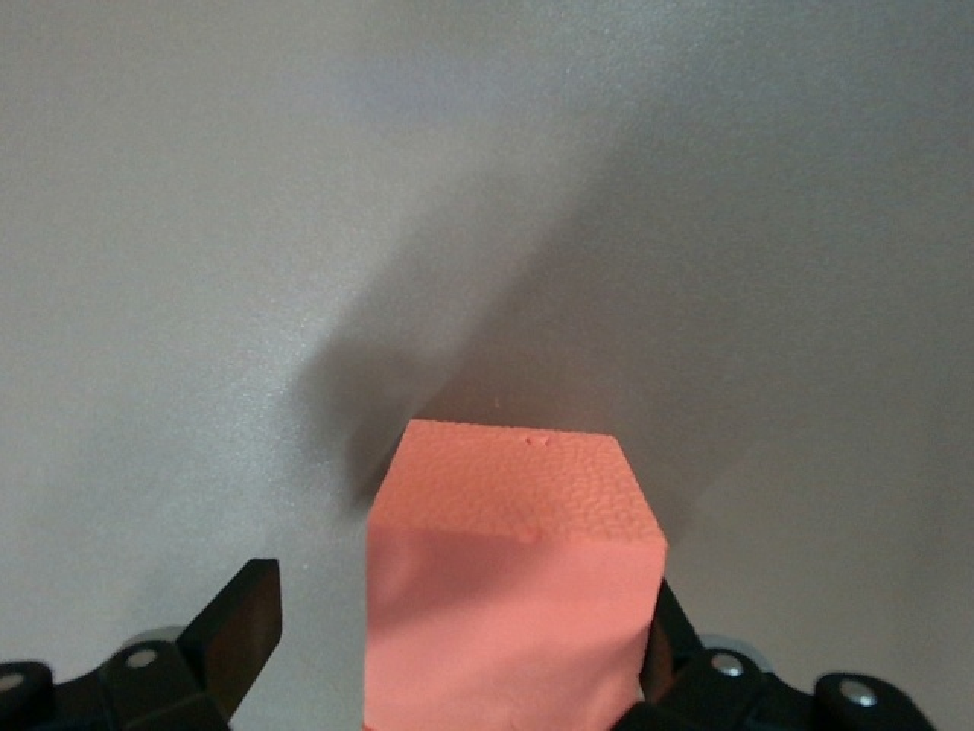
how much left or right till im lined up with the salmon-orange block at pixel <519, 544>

right by 1.6 centimeters

